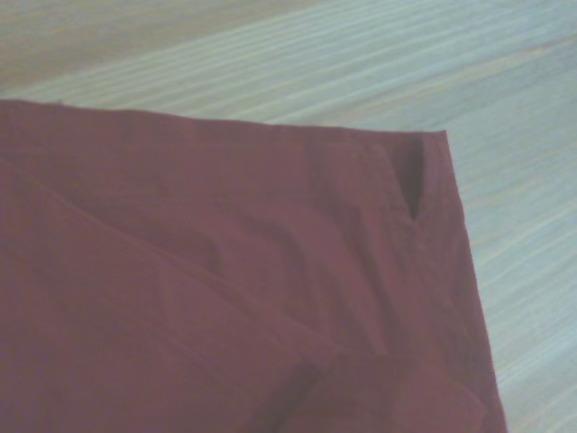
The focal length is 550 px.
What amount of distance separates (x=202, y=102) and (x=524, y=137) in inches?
5.08

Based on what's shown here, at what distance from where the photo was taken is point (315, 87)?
205 mm

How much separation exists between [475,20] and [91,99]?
15.7cm

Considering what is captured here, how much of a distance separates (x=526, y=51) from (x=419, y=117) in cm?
6.3

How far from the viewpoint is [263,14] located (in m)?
0.207

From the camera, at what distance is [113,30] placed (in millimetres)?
190

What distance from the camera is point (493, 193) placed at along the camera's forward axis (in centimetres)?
21.4

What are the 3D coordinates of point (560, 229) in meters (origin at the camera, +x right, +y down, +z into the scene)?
(0.107, 0.004, 0.219)

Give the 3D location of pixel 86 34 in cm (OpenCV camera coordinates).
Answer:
(-6.7, -6.2, 18.7)

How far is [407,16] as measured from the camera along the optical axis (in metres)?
0.224

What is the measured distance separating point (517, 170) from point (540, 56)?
56 millimetres

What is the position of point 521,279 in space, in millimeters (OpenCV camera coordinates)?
(87, 22, 208)

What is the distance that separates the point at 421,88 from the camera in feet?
0.713

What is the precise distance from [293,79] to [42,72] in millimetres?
84

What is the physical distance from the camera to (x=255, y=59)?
0.201 m

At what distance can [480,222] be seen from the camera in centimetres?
20.9

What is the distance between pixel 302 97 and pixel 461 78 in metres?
0.068

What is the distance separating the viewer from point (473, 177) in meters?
0.213
